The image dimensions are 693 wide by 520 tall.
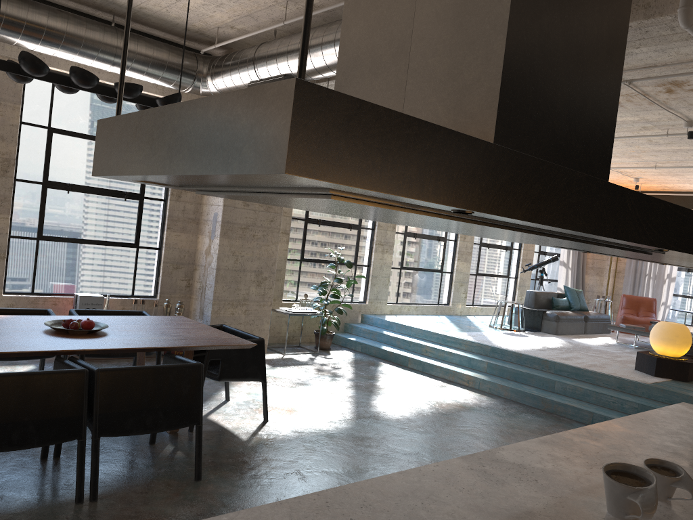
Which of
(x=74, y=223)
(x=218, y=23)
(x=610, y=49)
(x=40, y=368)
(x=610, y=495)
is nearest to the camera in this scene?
(x=610, y=49)

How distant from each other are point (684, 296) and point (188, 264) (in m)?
11.5

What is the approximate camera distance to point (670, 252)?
4.19 feet

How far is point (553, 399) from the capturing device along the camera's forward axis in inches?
264

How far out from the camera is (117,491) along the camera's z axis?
359cm

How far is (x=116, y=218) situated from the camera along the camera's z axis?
24.0 feet

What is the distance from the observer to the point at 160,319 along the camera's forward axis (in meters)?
5.33

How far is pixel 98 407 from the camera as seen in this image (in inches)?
137

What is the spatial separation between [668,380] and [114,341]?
6182 millimetres

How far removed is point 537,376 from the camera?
7217 mm

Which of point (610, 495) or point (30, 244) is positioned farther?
point (30, 244)

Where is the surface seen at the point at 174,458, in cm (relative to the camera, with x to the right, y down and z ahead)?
(-120, 138, 419)

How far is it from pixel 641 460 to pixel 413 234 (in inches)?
341

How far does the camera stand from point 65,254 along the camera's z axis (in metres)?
6.98

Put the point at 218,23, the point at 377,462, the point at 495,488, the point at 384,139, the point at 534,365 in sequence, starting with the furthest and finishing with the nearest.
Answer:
1. the point at 534,365
2. the point at 218,23
3. the point at 377,462
4. the point at 495,488
5. the point at 384,139

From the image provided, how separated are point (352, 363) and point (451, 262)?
13.8ft

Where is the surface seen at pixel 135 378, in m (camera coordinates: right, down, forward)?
(-1.28, 0.72, 3.64)

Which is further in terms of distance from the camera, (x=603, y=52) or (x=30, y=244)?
(x=30, y=244)

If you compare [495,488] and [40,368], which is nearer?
[495,488]

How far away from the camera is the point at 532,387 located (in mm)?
7215

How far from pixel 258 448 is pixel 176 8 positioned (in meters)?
4.42

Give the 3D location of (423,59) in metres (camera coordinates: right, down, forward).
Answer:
(0.13, -0.34, 1.01)

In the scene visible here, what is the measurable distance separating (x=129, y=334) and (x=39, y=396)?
1229 mm
